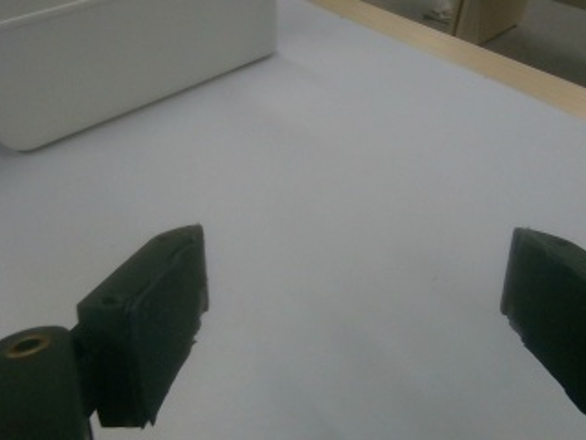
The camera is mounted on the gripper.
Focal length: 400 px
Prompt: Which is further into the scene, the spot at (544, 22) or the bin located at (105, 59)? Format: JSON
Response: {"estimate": "spot at (544, 22)"}

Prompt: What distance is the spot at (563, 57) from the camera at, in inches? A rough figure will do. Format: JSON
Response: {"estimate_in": 68}

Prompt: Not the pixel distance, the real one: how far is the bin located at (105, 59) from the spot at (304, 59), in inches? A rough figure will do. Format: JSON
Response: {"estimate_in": 7}

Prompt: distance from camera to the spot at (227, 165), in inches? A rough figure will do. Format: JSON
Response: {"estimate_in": 12}

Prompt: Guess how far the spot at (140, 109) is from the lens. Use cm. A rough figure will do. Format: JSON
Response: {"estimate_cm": 36}

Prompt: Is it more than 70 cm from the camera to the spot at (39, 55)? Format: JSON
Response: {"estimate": false}

